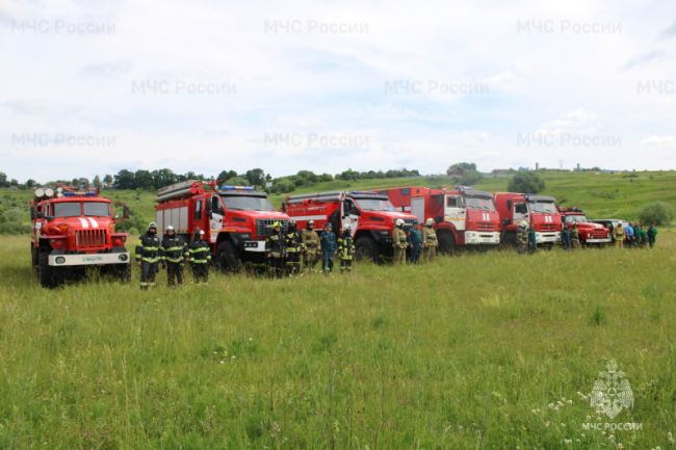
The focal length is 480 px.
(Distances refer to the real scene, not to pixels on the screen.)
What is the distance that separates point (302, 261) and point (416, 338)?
7.76 m

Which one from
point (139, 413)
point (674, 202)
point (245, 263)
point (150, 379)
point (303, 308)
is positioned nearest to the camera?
point (139, 413)

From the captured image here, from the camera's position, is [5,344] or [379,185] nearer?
[5,344]

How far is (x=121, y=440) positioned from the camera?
11.8 ft

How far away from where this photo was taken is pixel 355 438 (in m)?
3.57

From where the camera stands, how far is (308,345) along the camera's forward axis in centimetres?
617

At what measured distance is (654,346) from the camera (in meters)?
6.15

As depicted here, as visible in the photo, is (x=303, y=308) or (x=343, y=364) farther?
(x=303, y=308)

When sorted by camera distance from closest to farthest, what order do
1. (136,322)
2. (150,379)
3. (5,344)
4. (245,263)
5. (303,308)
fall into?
(150,379)
(5,344)
(136,322)
(303,308)
(245,263)

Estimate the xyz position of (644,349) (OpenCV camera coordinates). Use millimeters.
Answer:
(3685, 1502, 5836)

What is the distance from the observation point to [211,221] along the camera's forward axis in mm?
14688

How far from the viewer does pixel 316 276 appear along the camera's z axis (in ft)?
41.1

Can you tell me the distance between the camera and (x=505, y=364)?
554 cm

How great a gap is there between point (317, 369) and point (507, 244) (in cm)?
1810

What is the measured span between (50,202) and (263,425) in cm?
1149

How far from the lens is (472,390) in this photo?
4.70 metres

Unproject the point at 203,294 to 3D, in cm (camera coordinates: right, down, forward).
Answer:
(-271, 140, 977)

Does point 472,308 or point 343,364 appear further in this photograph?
point 472,308

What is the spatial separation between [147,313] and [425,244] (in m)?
10.9

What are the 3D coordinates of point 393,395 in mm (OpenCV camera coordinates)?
(518, 1587, 4512)

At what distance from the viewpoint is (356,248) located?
1672cm

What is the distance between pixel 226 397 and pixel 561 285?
903 cm

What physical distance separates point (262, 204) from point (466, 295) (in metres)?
7.32
